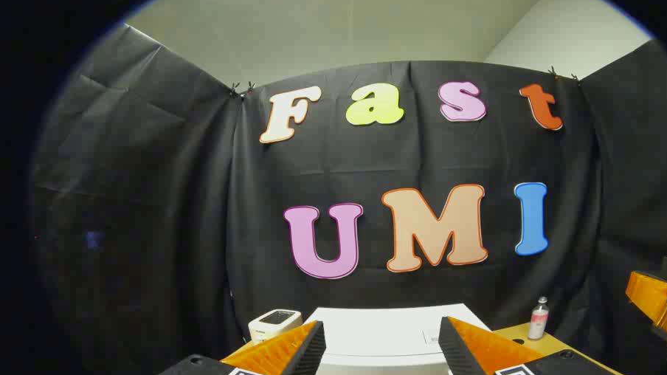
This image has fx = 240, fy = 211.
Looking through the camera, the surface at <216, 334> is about seventy-one centimetres away.
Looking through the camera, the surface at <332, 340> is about thirty-six centimetres away.
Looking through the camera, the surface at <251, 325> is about fifty-four centimetres away.
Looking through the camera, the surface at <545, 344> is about thirty-four centimetres away.
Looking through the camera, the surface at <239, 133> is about one hundred seven centimetres away.
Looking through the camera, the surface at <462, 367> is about seven centimetres away.
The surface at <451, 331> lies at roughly ten centimetres from the camera.
